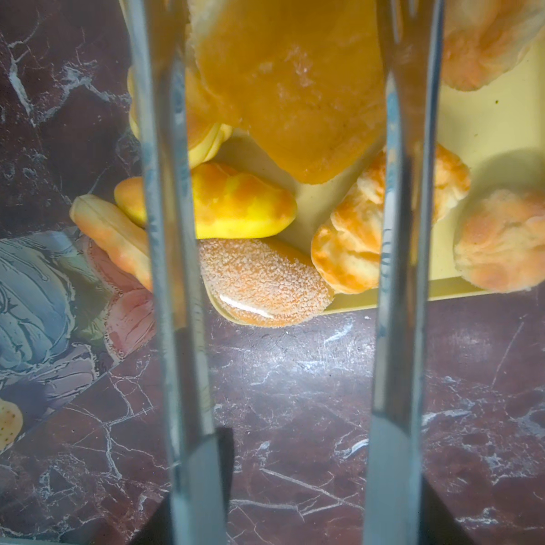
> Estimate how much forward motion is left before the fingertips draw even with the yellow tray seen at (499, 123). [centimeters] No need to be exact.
16
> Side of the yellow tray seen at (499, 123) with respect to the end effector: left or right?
right
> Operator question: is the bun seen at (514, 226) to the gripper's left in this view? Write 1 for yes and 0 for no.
0
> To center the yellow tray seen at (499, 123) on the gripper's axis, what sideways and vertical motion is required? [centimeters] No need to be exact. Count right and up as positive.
[13, 8]
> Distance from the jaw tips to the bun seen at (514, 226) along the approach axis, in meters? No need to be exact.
0.12
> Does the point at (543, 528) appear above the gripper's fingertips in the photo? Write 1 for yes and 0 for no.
0
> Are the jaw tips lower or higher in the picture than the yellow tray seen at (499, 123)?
lower
